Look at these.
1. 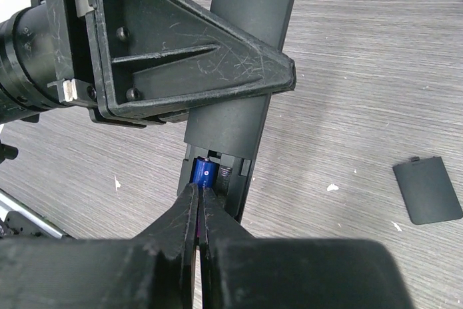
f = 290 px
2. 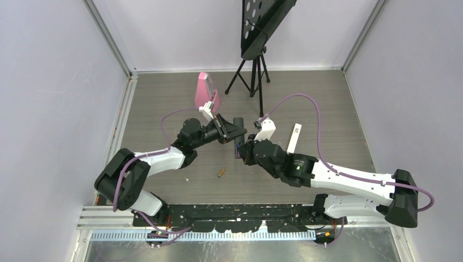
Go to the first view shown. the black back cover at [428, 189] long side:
0.059 meters.
